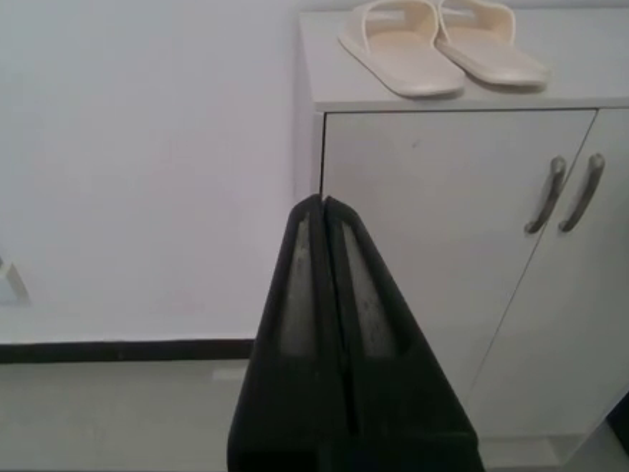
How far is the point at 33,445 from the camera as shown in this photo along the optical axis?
0.797 meters

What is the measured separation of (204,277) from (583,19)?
65.4 centimetres

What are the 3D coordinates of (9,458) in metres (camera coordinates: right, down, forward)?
(-0.541, 0.393, 0.780)

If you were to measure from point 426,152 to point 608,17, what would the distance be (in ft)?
1.234

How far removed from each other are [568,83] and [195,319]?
0.698m

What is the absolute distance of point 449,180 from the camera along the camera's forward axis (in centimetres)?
41.5

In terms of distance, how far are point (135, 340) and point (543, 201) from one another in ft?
2.456

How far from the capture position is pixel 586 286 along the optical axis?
1.753 feet

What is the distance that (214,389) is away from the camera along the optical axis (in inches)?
35.33

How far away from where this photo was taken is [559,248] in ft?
1.611

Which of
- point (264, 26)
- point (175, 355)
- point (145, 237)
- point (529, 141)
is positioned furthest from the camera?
point (175, 355)

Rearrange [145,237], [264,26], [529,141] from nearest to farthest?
1. [529,141]
2. [264,26]
3. [145,237]

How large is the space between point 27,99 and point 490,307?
63.1 cm

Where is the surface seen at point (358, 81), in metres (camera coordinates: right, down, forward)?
(0.035, -0.127, 0.381)

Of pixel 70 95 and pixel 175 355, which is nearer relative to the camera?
pixel 70 95

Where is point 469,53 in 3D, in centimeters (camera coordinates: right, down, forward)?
(12.9, -15.4, 39.8)

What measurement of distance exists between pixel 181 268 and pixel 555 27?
62.9cm

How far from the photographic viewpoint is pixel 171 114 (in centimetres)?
61.1

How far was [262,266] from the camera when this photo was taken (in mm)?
787

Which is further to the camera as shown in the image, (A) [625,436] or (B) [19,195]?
(A) [625,436]

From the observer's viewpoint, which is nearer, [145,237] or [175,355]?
[145,237]

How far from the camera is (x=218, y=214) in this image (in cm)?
71.5

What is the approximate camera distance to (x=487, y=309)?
0.544 m
